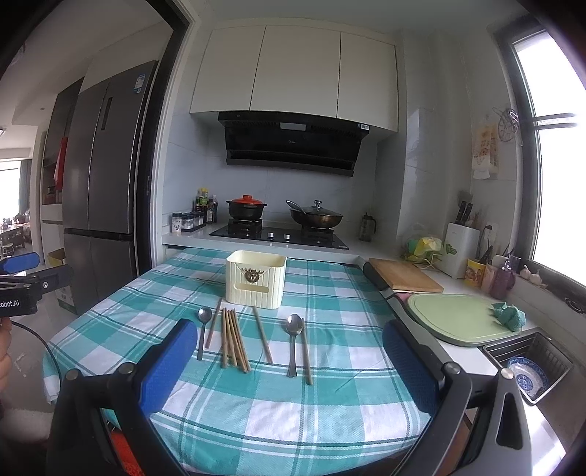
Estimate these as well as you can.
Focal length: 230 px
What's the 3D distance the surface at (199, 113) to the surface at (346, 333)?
about 1.387 meters

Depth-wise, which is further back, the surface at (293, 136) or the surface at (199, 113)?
the surface at (293, 136)

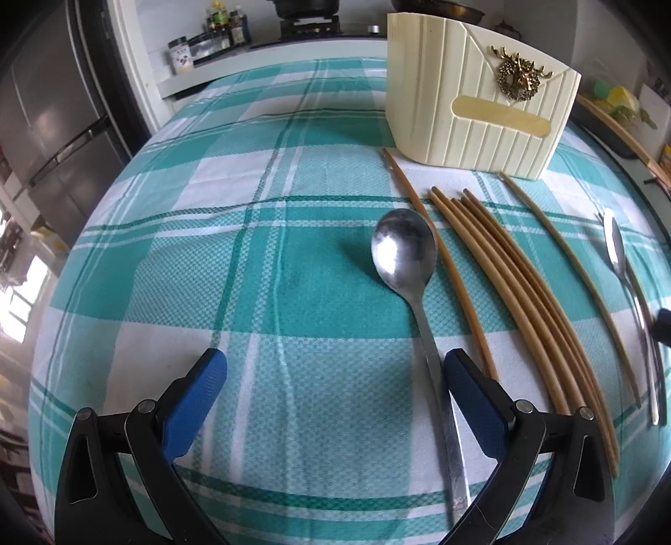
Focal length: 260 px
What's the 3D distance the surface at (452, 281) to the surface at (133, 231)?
about 0.249 meters

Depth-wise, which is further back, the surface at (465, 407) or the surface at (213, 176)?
the surface at (213, 176)

